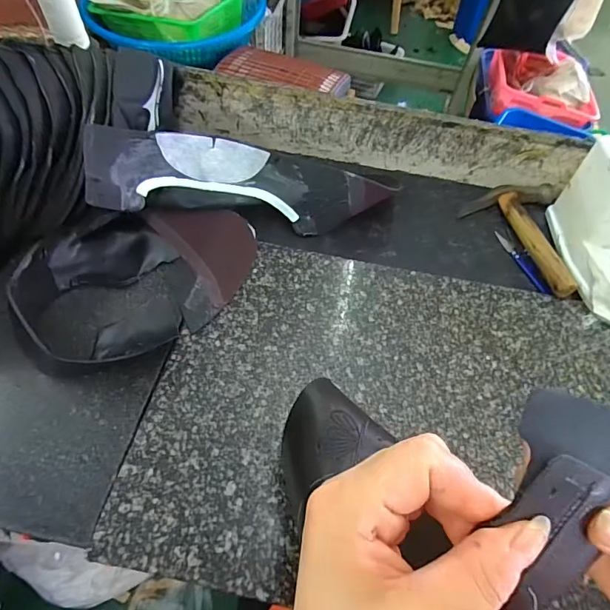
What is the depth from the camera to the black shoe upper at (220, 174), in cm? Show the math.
Edges: (82, 148), (396, 190)
Real size across the view: about 38.4 cm
Size in pixels = sqrt((396 - 82)^2 + (190 - 148)^2) = 317 px
Focal length: about 410 px
Depth = focal length * real size / size in pixels = 410 * 38.4 / 317 = 49.7 cm
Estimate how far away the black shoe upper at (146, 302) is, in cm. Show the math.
Edges: (11, 315), (255, 239)
Real size across the view: about 27.2 cm
Size in pixels = sqrt((255 - 11)^2 + (315 - 239)^2) = 256 px
Depth = focal length * real size / size in pixels = 410 * 27.2 / 256 = 43.6 cm
